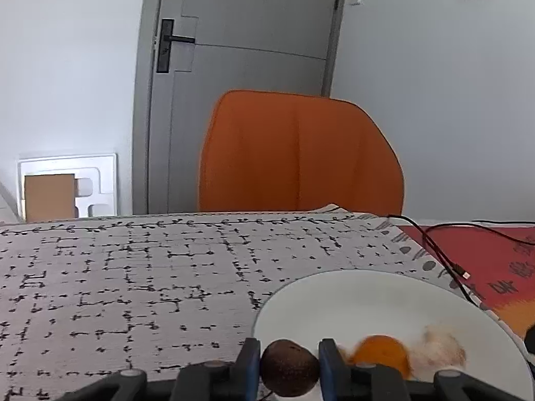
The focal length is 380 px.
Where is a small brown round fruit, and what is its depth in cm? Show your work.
Location: (289, 367)
Edges: (262, 354), (314, 385)
Span in pixels = sqrt((314 - 262)**2 + (385 - 354)**2) = 61 px
Real span ~ 2.1 cm
Distance = focal length * real span / span in pixels = 380 * 2.1 / 61 = 13.1 cm
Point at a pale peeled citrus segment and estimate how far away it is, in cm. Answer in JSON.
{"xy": [443, 352], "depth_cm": 27.1}
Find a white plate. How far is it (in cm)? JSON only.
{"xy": [378, 299], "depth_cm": 33.0}
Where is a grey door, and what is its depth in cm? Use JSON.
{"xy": [249, 16], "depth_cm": 142.7}
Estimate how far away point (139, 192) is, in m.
1.626
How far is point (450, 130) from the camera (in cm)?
105.9
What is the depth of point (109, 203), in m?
1.569
